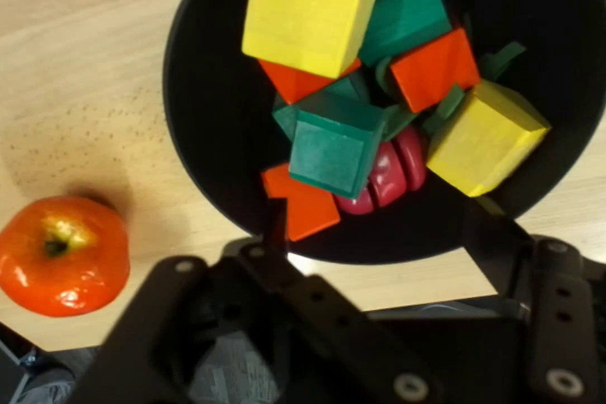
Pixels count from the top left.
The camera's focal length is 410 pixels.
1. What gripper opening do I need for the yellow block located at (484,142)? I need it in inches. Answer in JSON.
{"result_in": 1.9}
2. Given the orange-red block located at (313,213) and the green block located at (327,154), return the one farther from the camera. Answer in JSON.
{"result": "orange-red block"}
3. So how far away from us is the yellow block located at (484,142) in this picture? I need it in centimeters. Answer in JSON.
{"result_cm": 17.0}
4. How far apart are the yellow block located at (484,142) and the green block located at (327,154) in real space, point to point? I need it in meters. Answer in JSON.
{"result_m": 0.065}
